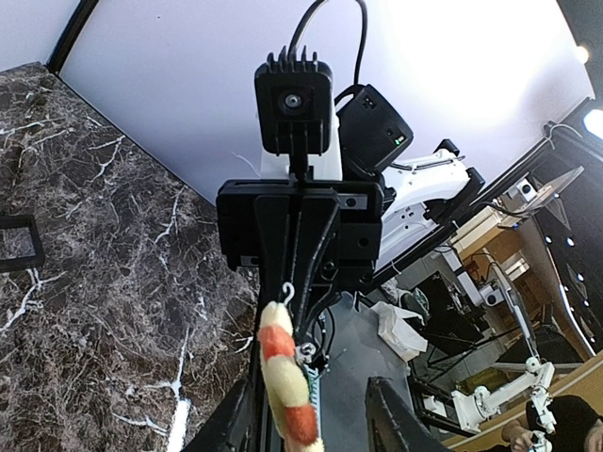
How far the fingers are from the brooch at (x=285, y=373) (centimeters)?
1.0 cm

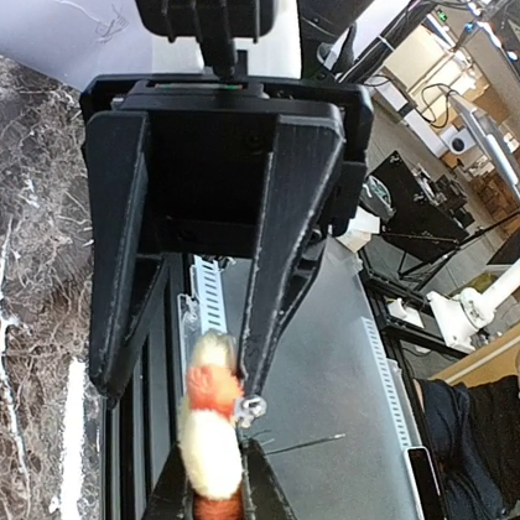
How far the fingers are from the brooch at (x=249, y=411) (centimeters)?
2.2 cm

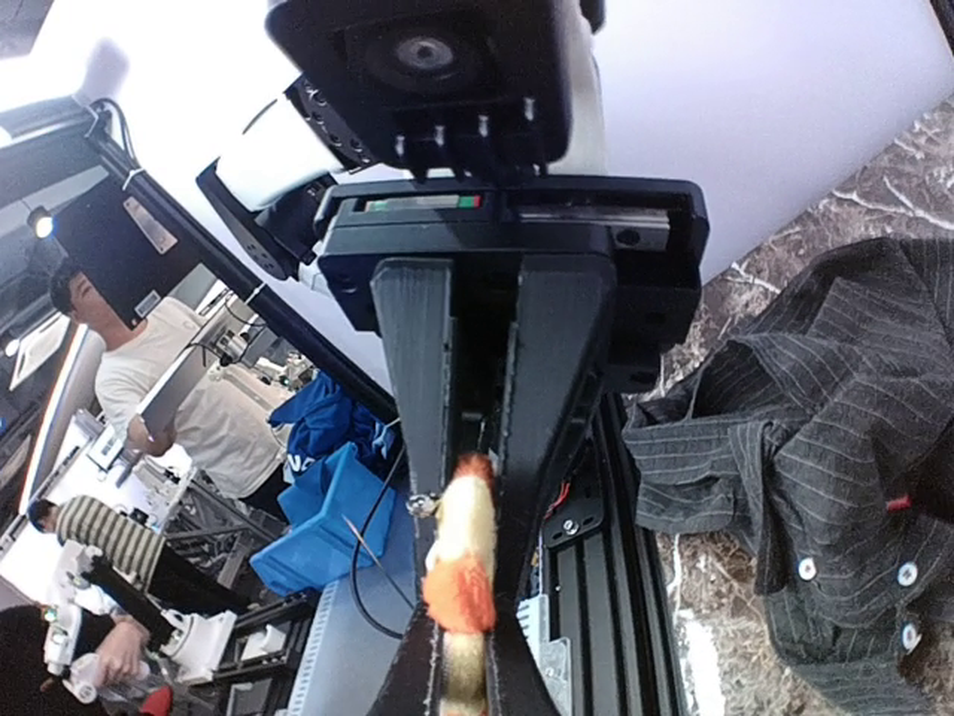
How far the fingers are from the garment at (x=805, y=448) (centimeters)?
22.0 cm

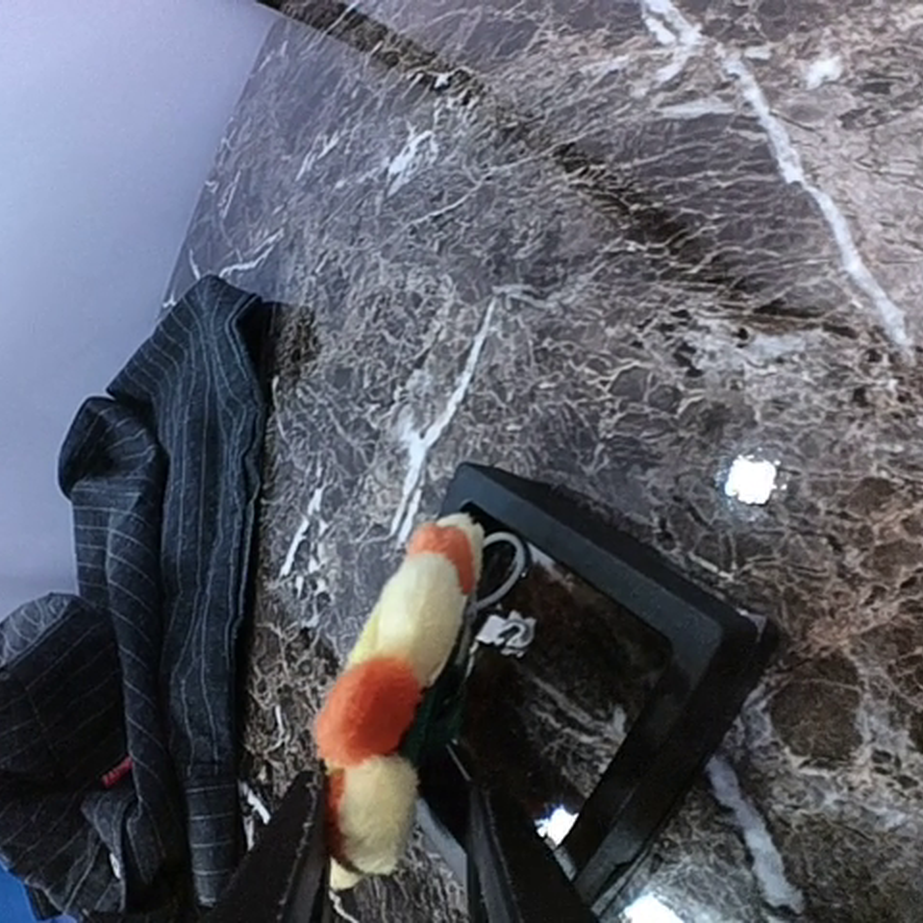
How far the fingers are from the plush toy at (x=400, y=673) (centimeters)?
2.7 cm

